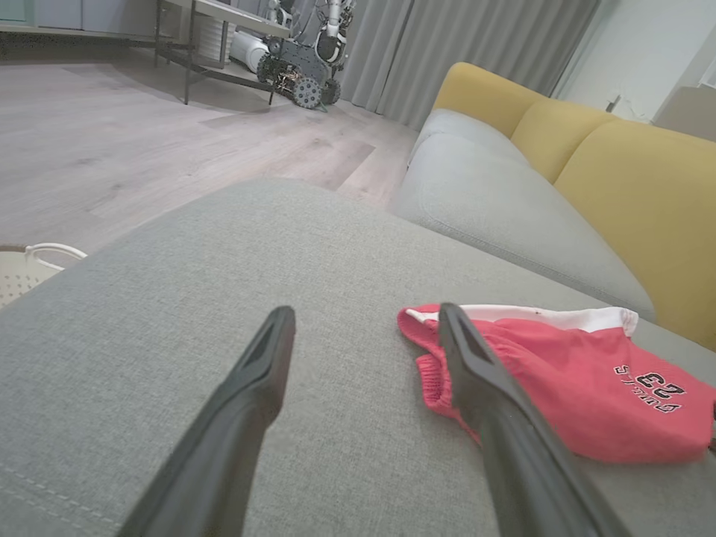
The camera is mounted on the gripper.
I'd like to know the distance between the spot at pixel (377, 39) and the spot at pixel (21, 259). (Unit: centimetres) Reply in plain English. As the crow flies, the spot at pixel (377, 39) to the spot at pixel (21, 259) is 357.9 centimetres.
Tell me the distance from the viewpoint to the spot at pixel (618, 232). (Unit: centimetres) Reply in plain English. The camera is separated from the spot at pixel (618, 232) by 101.5 centimetres.
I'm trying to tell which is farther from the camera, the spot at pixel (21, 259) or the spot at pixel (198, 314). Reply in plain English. Comparing the spot at pixel (198, 314) and the spot at pixel (21, 259), the more distant object is the spot at pixel (21, 259).
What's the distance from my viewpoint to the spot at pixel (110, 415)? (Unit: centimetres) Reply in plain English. The z-distance from the camera to the spot at pixel (110, 415) is 19.5 centimetres.
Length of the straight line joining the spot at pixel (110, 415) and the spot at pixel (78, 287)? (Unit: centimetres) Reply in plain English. The vector from the spot at pixel (110, 415) to the spot at pixel (78, 287) has a length of 11.8 centimetres.
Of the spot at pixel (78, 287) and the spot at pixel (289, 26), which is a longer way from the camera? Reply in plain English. Comparing the spot at pixel (78, 287) with the spot at pixel (289, 26), the object at greater depth is the spot at pixel (289, 26).
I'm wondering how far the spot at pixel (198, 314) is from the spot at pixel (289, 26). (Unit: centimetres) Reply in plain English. Taking depth into account, the spot at pixel (289, 26) and the spot at pixel (198, 314) are 358.9 centimetres apart.
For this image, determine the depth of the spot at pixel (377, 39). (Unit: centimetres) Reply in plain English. In this image, the depth of the spot at pixel (377, 39) is roughly 337.6 centimetres.
